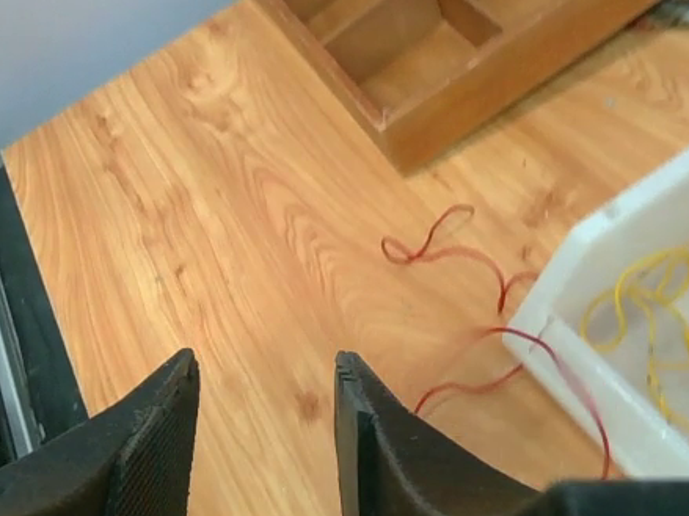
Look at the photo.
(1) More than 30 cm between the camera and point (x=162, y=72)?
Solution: yes
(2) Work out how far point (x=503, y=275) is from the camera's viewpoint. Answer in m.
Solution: 0.366 m
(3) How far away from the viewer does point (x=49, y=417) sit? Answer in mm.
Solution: 408 mm
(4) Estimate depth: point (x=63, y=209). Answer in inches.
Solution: 18.9 in
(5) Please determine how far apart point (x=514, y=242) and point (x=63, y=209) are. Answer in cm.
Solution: 31.6 cm
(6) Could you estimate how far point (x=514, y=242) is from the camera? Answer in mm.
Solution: 375 mm
